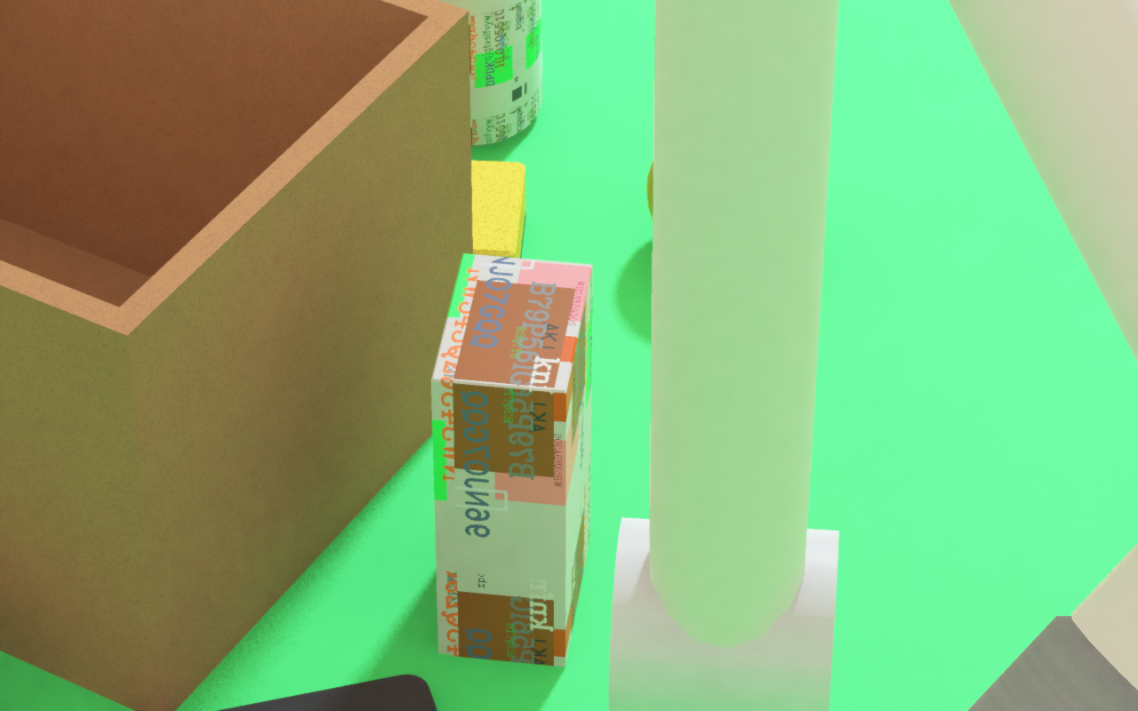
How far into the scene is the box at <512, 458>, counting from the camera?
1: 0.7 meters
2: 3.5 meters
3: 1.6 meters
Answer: 3
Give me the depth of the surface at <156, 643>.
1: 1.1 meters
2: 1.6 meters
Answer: 2
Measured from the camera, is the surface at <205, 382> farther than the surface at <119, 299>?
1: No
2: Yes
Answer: 1
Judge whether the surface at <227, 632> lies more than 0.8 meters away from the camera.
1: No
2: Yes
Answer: 2
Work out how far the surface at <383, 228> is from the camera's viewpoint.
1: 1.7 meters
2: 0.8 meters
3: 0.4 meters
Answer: 1
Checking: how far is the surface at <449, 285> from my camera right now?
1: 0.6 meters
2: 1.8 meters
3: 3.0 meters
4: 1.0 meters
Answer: 2
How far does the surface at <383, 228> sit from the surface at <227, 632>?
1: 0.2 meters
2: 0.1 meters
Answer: 1
